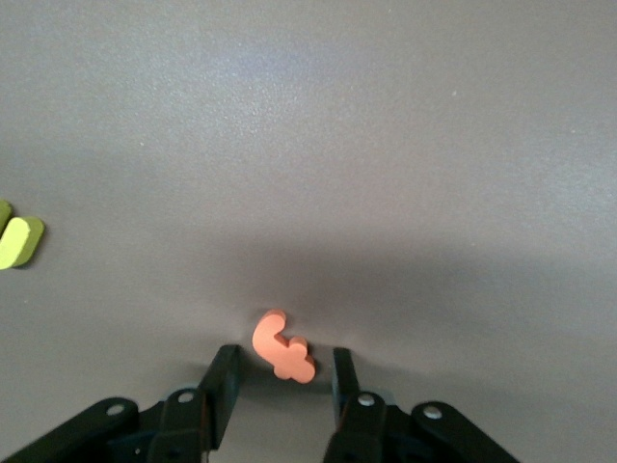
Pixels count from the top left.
What is the true 3D distance from pixel <68, 68> to pixel <303, 219>? A rough figure will do.
11 centimeters
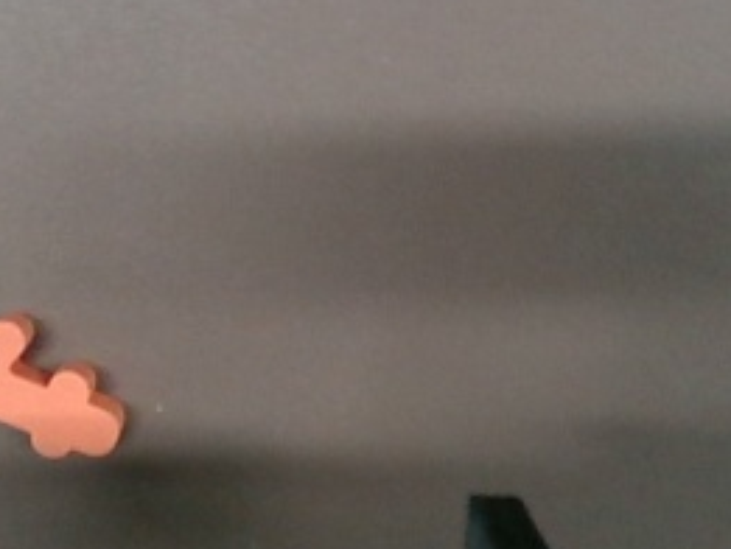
What is the true 3D distance from pixel <155, 49> to pixel <631, 474>? A rough figure will do.
12 centimeters
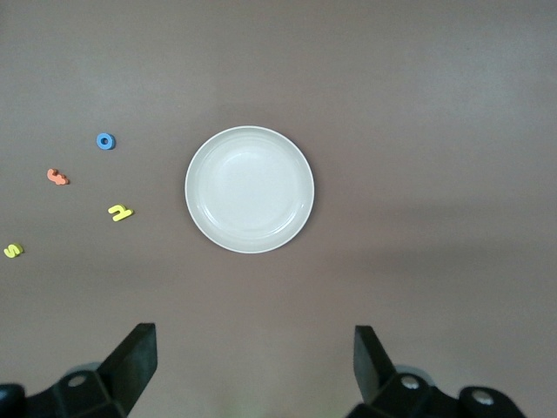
What is the true 3D distance from pixel <264, 185> to pixel <16, 131>? A rough figure will do.
40 centimeters
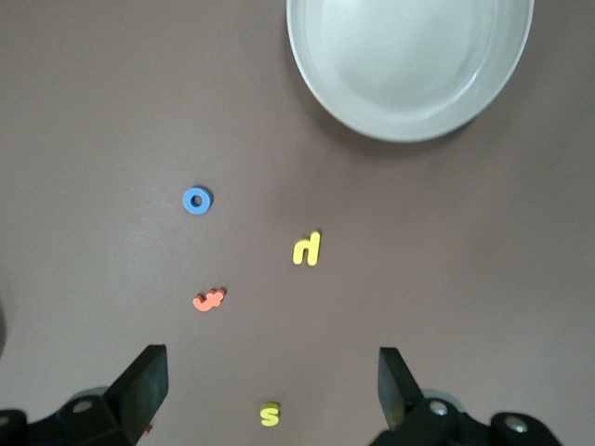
What is the true 3D distance from pixel <252, 196> to pixel <551, 191>? A rough figure will do.
29 centimeters
